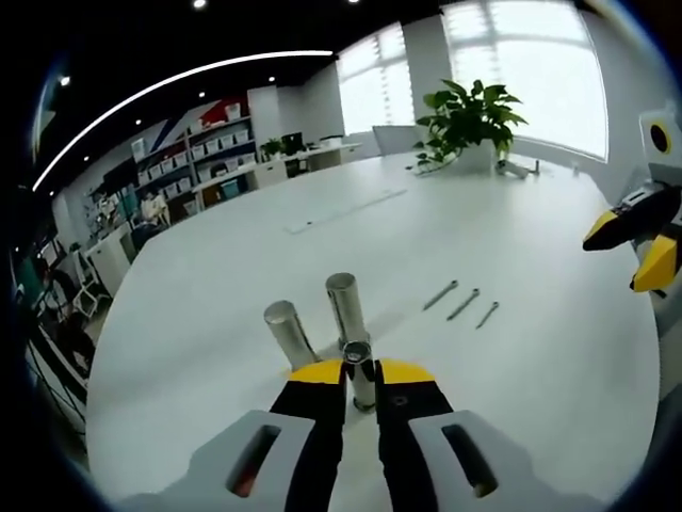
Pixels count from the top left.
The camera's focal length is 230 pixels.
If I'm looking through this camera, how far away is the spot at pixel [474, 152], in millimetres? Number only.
645
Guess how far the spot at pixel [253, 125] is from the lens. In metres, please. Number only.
3.889
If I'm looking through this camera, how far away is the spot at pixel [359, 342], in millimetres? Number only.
106
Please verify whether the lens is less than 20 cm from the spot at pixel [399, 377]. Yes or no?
yes
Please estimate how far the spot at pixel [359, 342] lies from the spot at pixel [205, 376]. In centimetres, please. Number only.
15.7
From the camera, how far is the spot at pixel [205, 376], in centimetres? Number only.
15.1
